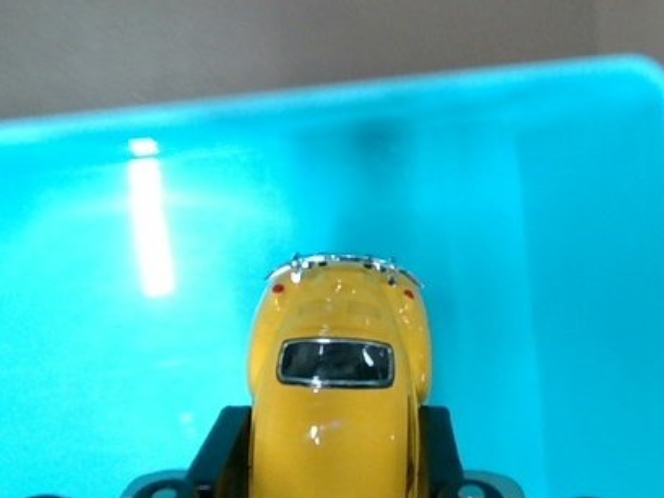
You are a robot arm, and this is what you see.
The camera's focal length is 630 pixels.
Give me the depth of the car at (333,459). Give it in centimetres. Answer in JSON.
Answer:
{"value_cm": 13.9}
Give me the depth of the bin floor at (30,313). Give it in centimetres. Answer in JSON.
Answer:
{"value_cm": 24.6}
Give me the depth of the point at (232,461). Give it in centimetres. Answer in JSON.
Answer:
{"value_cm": 14.3}
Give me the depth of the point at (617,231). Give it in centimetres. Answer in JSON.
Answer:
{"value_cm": 19.1}
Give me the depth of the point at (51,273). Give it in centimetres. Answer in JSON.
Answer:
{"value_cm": 24.4}
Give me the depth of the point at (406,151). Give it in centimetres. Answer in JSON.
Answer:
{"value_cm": 24.4}
